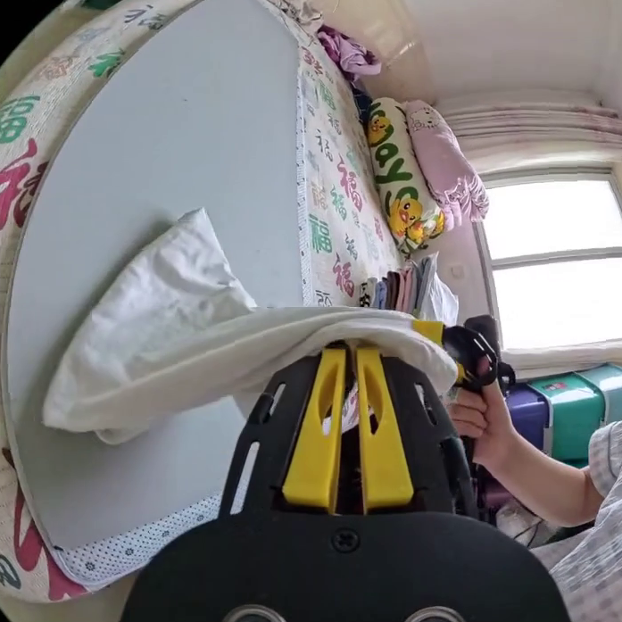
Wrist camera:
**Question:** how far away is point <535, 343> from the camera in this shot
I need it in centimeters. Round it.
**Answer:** Depth: 122 cm.

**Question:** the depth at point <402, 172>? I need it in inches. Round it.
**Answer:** Approximately 43 in.

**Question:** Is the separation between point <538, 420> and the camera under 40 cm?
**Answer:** No.

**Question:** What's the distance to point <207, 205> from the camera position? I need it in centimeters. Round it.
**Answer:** Roughly 31 cm from the viewpoint.

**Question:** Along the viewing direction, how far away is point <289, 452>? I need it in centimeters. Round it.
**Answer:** I'd estimate 7 cm.

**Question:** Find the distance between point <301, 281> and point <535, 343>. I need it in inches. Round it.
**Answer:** Approximately 67 in.

